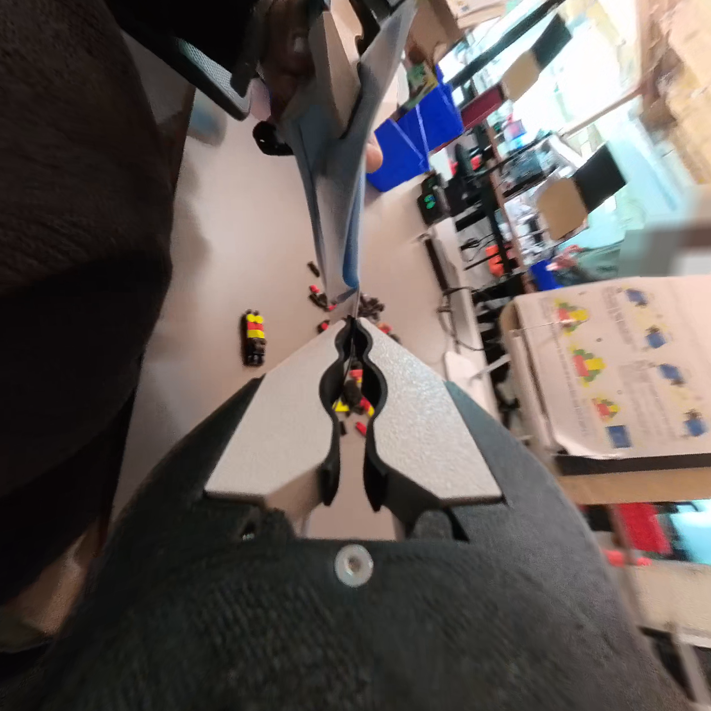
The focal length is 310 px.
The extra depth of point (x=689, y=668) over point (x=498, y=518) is 3.1 metres.
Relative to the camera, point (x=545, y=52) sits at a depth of 2.1 metres.
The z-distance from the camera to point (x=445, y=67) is 3.5 metres.
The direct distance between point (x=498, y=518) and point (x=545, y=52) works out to 3.2 metres.
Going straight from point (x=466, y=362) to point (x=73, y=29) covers 0.7 metres.
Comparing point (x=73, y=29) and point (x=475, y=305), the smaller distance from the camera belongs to point (x=73, y=29).
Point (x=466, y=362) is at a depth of 0.7 metres.
